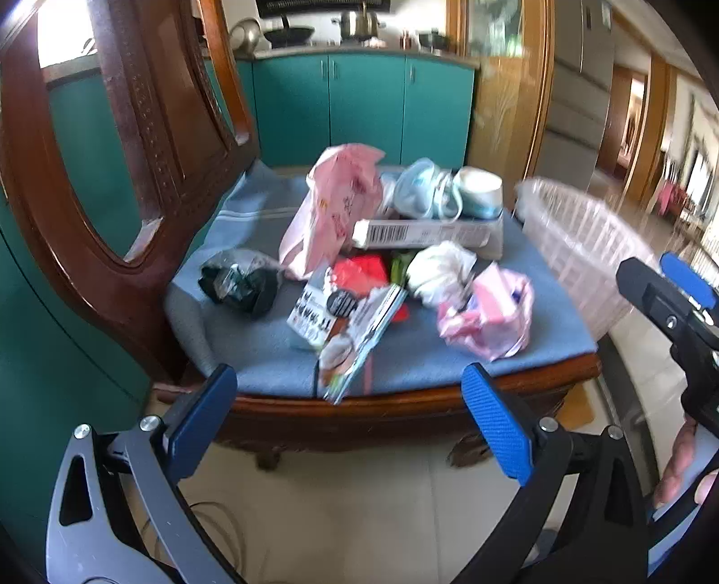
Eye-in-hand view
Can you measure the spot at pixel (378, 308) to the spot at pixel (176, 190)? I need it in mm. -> Estimated: 203 mm.
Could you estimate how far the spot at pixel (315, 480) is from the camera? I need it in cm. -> Around 46.0 cm.
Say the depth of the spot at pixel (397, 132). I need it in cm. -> The depth is 141.5 cm.
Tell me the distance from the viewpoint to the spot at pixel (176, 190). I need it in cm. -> 19.5 cm from the camera.
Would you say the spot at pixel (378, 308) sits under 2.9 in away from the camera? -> No.
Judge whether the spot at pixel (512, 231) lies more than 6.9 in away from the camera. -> Yes.
